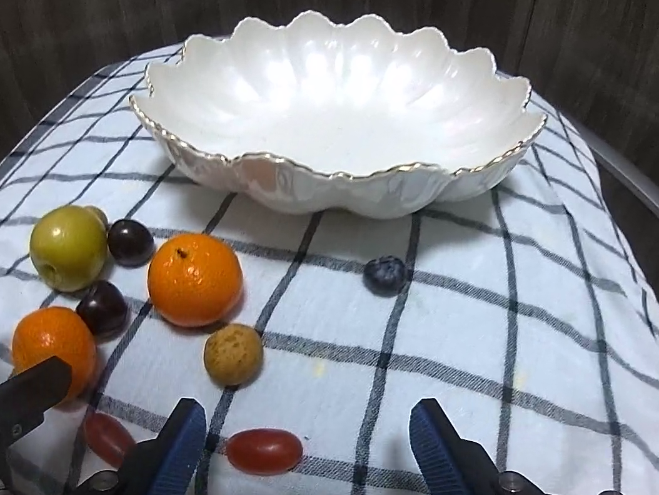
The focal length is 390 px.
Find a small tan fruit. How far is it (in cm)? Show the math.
Position in the image: (234, 350)
Edges: (231, 324), (235, 385)
Span in pixels = √((235 − 231)² + (385 − 324)²) = 61 px
Actual span ≈ 2.5 cm
Distance = focal length × actual span ÷ span in pixels = 390 × 2.5 ÷ 61 = 16.0 cm
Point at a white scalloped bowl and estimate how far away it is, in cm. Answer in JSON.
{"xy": [307, 115], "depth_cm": 29.7}
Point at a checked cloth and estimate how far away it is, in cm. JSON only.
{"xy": [529, 318], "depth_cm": 18.2}
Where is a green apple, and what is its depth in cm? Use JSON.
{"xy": [67, 248], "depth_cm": 17.1}
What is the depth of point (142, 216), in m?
0.23
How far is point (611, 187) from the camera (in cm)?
41.8
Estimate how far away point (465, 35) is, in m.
0.51
